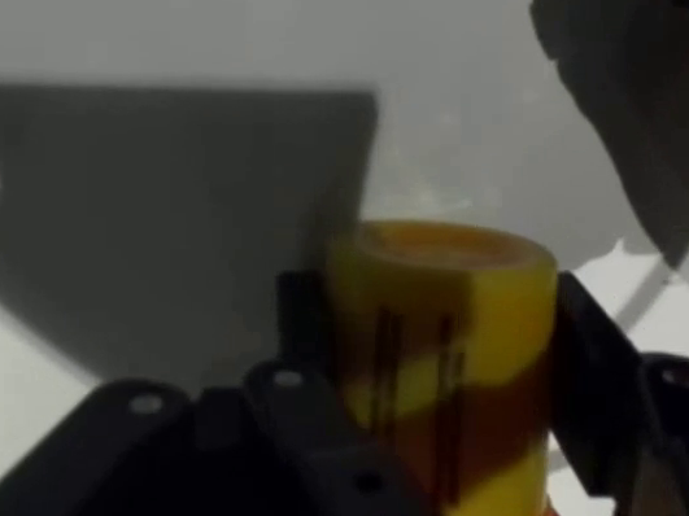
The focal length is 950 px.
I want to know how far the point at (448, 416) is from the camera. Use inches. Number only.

5.8

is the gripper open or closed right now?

closed around an object

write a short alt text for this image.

a yellow cylindrical object between the dark fingers of a gripper, over a pale, shadowed surface.

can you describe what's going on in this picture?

a dark gripper is holding a yellow and orange cylindrical object with dark markings on its side. behind it is a pale grey and white surface with large dark shadows across it. the image is dim and a bit blurry.

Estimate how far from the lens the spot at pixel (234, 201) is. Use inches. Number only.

6.6

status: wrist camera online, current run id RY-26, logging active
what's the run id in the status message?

RY-26

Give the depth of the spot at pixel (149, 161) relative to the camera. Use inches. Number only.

6.3

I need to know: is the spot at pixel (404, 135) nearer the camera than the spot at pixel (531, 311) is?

no

